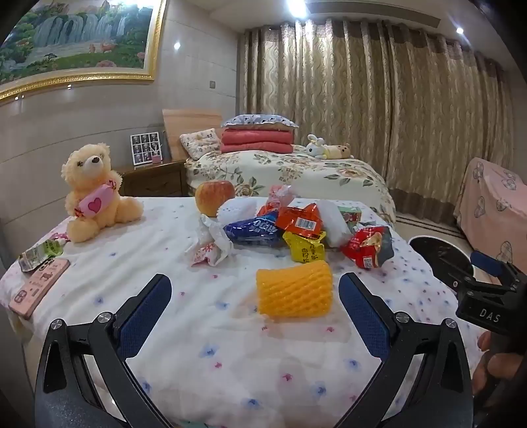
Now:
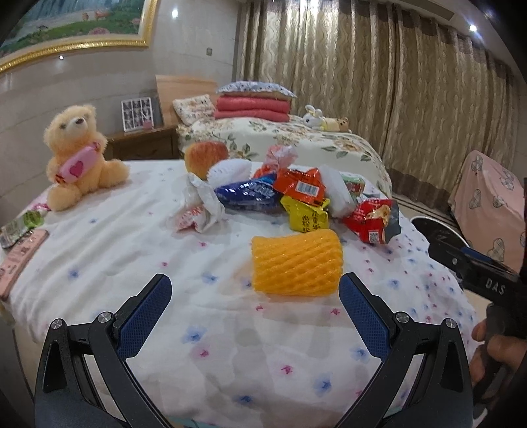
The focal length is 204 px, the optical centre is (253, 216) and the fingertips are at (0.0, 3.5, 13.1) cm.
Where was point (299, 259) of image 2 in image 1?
[295, 286]
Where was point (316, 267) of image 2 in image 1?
[310, 292]
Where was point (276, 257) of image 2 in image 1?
[276, 286]
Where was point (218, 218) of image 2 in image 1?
[228, 253]
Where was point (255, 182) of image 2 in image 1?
[259, 219]
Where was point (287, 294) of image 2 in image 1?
[287, 315]
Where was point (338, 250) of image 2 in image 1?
[328, 278]
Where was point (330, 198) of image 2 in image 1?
[326, 230]
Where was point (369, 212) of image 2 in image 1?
[364, 239]
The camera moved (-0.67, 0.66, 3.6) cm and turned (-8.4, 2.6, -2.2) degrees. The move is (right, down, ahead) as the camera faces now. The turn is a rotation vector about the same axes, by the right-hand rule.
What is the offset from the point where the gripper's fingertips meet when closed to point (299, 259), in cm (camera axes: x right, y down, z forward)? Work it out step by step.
In image 1: (295, 286)
Lens distortion: small
Without the rotation = (295, 286) rotated by (8.4, -2.6, 2.2) degrees = (282, 255)
Parallax in x = 282 - 299 = -17 px
Pixels from centre = 282 - 253 = 29 px
Depth = (focal length * move right - pixels from centre * move ahead) / parallax = (204 * (-0.67) - 29 * 3.6) / (-17) = (-136.68 - 104.4) / (-17) = -241.08 / (-17) = 14.2 cm
Right of the camera = (x - centre x) * depth / focal length = (299 - 253) * 14.2 / 204 = 3.2 cm
Down from the camera = (y - centre y) * depth / focal length = (259 - 216) * 14.2 / 204 = 3.0 cm
From the fingertips = (right, down, depth) - fingertips = (3.2, 3.0, 14.2) - (0.0, 3.5, 13.1) = (3.2, -0.5, 1.1) cm
Would the fingertips close on that exact spot? maybe
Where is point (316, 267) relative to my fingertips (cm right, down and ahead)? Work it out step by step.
In image 1: (310, 292)
Lens distortion: small
Without the rotation = (310, 292) rotated by (8.4, -2.6, 2.2) degrees = (296, 261)
Parallax in x = 296 - 316 = -20 px
Pixels from centre = 296 - 253 = 43 px
Depth = (focal length * move right - pixels from centre * move ahead) / parallax = (204 * (-0.67) - 43 * 3.6) / (-20) = (-136.68 - 154.8) / (-20) = -291.48 / (-20) = 14.6 cm
Right of the camera ~ 4.8 cm
Down from the camera ~ 3.8 cm
From the fingertips = (right, down, depth) - fingertips = (4.8, 3.8, 14.6) - (0.0, 3.5, 13.1) = (4.8, 0.3, 1.5) cm
Would the fingertips close on that exact spot? maybe
